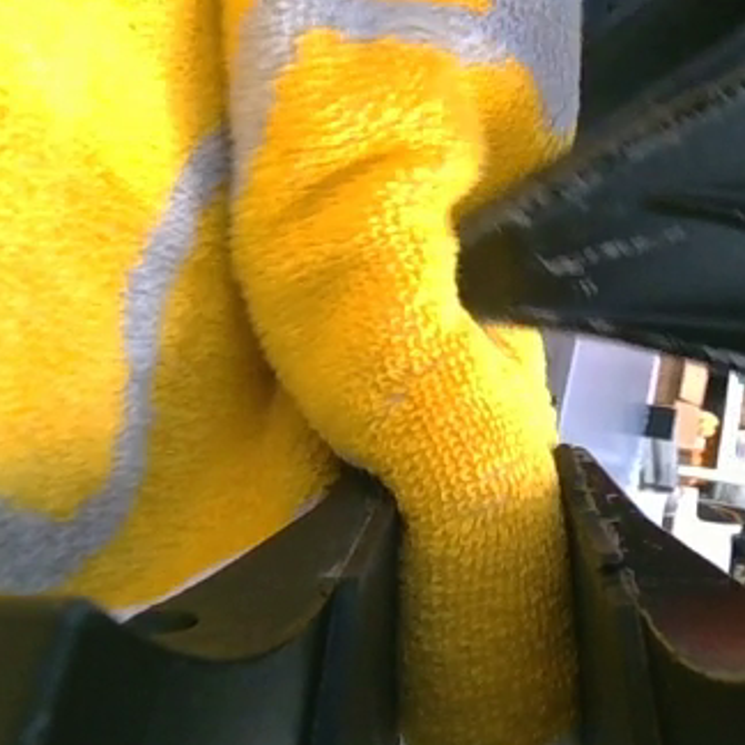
<question>Robot, how far are your fingertips from the towel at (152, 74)?</question>
<answer>0.077 meters</answer>
